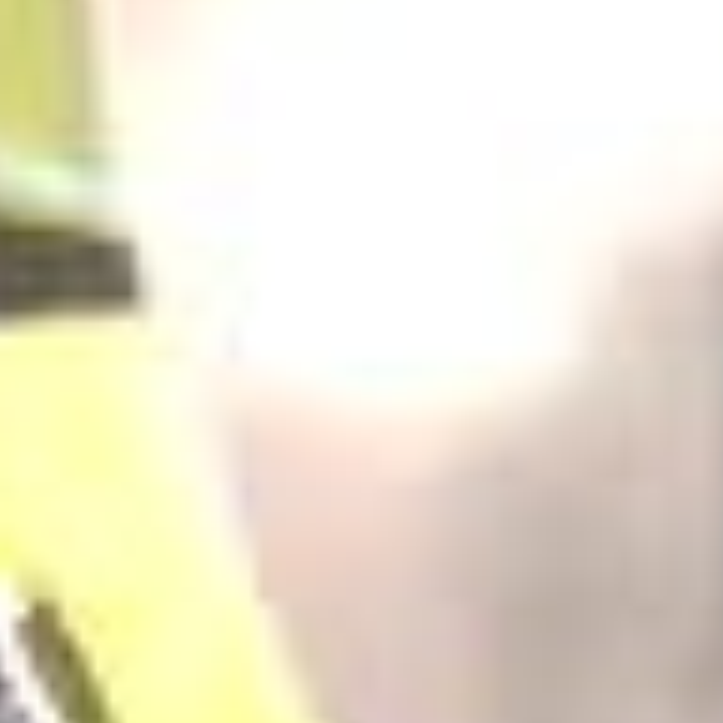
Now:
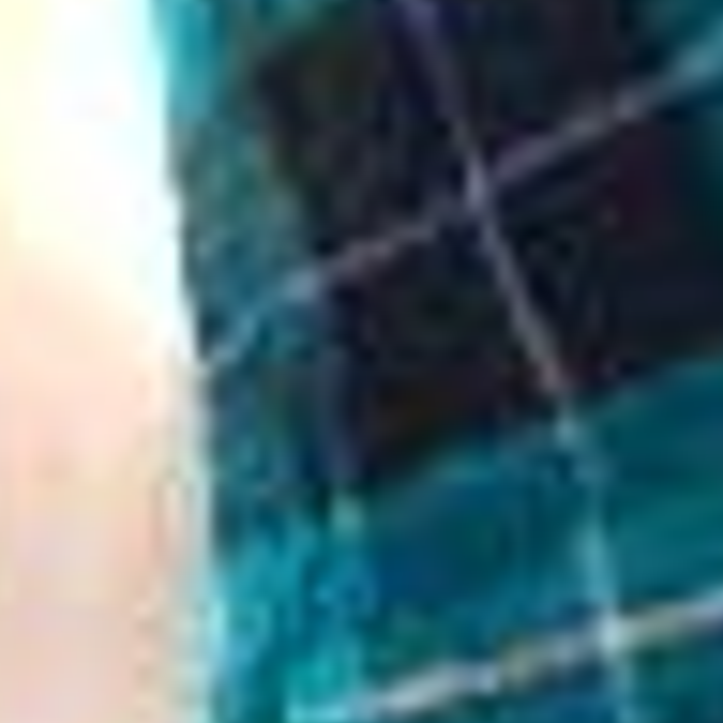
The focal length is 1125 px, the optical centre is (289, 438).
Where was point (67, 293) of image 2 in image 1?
[660, 495]
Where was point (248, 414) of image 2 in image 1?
out of view
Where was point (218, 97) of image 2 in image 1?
out of view
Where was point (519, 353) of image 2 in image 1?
out of view
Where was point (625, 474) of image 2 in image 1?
out of view
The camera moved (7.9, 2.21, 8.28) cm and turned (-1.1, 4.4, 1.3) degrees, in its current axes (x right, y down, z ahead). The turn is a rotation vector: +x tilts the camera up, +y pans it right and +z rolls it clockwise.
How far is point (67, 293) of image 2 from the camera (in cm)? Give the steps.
In image 1: (660, 495)
Lens distortion: too large to triangulate
Depth by eye ≈ 12.7 cm
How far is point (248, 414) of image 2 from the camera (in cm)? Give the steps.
In image 1: out of view, so can't triangulate
Depth by eye ≈ 10.7 cm
